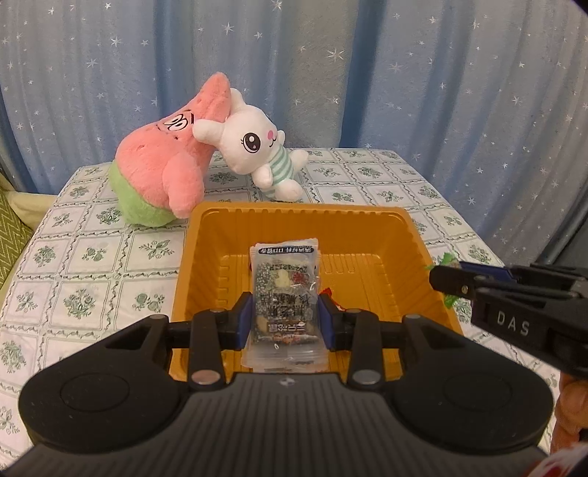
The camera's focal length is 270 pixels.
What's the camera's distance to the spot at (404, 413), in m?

0.045 meters

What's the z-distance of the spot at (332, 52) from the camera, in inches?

18.3 inches

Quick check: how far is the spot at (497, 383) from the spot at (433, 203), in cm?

50.5 centimeters

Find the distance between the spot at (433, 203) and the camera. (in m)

0.482 meters

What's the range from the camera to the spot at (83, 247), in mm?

324 millimeters

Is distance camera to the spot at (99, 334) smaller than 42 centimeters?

yes

